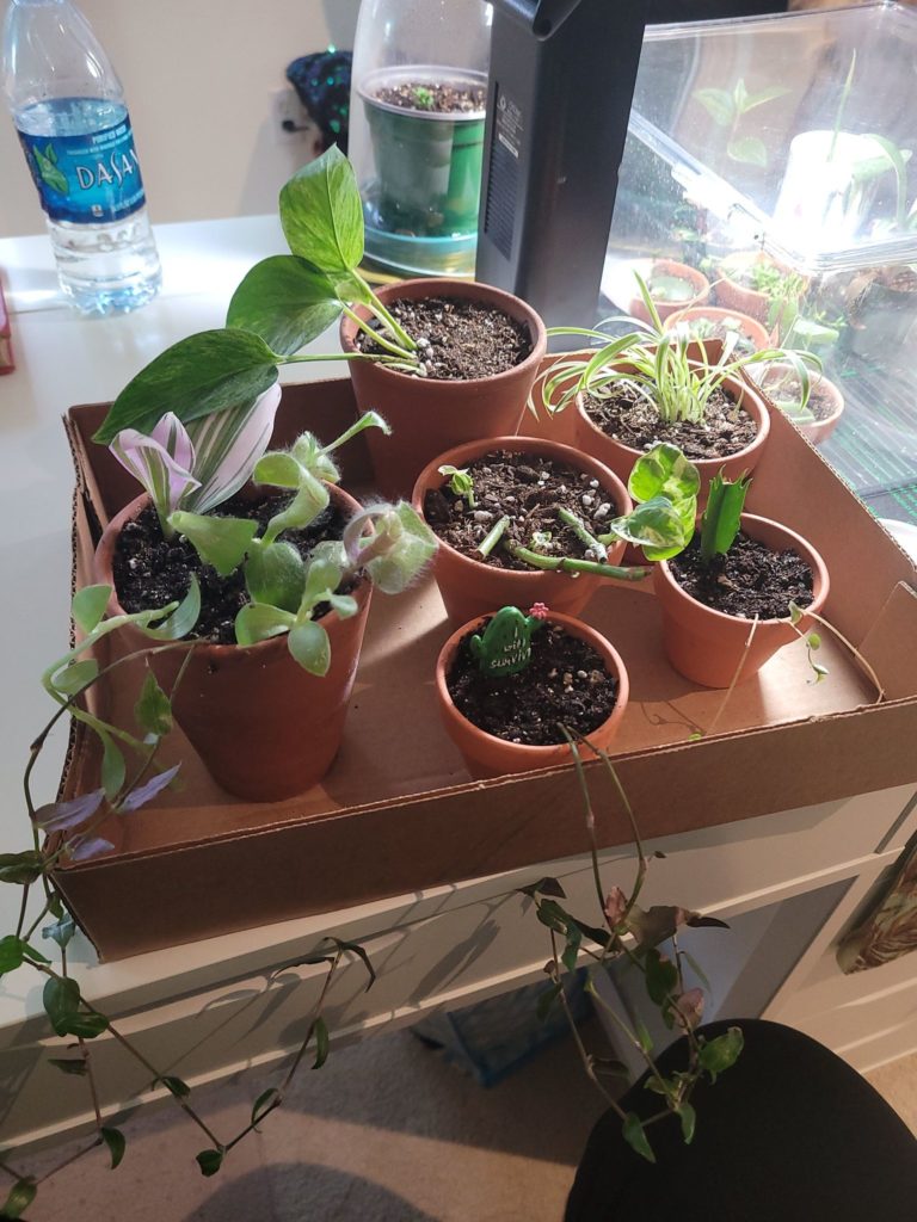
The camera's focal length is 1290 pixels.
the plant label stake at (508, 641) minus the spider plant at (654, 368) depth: -15.4 centimeters
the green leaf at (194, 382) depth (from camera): 56.2 centimeters
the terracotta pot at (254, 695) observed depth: 54.1 centimeters
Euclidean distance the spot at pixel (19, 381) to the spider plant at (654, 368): 42.2 centimeters
